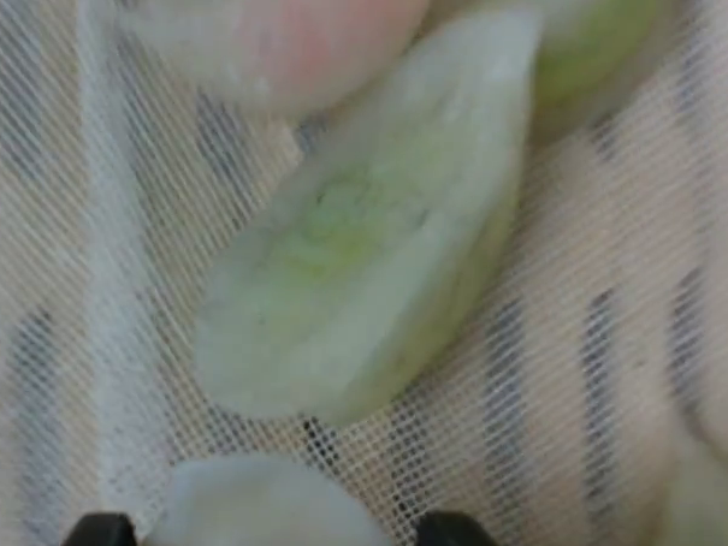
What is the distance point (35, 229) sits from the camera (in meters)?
0.15

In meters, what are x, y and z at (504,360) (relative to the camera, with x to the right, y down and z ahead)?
(0.020, 0.013, 0.160)

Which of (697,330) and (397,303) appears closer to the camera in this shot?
(397,303)

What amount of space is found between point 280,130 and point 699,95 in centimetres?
6.1

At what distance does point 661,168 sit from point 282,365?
0.06 meters

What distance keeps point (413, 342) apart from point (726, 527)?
0.06m

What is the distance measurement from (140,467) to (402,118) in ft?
0.19

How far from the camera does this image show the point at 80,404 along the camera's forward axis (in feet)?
0.49

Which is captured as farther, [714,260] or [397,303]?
[714,260]

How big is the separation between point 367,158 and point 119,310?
39 mm

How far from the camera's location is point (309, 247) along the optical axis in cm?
14.5

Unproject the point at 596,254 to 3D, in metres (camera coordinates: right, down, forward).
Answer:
(0.033, -0.003, 0.162)

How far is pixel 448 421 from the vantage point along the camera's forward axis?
0.522 feet

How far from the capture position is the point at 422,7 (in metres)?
0.14

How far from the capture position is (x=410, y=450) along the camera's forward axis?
159 mm

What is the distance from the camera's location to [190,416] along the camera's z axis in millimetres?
148

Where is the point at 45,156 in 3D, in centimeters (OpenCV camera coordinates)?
(-4.3, -1.6, 14.5)

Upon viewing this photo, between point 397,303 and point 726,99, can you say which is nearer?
point 397,303

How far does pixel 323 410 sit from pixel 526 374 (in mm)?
32

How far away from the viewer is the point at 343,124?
0.482 ft

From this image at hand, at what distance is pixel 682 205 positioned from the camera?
0.17m
